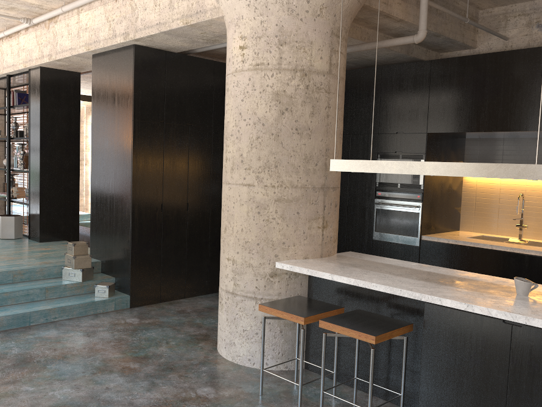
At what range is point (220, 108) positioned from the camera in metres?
6.98

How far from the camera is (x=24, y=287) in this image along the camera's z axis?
19.1 ft

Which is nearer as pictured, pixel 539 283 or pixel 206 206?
pixel 539 283

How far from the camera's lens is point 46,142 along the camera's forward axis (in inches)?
311

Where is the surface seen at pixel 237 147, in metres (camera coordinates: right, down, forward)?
(-0.29, -0.48, 4.60)

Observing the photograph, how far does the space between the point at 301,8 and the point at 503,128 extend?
276cm

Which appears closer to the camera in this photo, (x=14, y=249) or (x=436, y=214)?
(x=436, y=214)

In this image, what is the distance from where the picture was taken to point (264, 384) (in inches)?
168

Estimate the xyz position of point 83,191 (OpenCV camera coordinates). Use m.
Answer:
(-5.18, -0.34, 14.86)

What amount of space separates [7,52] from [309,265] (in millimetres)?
6709

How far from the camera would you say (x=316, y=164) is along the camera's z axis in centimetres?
452

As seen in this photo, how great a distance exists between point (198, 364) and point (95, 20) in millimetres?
4222

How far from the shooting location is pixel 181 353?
15.9 ft

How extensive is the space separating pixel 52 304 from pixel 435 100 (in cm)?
486

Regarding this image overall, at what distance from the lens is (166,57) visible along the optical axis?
6.35 m

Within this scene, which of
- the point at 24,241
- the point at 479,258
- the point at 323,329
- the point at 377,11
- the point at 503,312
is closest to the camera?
the point at 503,312

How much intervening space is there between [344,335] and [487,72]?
12.2 feet

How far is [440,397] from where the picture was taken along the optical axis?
3371 mm

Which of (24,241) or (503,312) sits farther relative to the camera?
(24,241)

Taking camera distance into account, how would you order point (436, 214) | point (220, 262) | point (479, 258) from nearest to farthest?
point (220, 262) → point (479, 258) → point (436, 214)

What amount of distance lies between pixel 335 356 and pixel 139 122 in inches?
141

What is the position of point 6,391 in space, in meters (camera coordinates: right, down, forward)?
(-1.94, 1.38, 3.93)

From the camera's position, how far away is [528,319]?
2993 millimetres
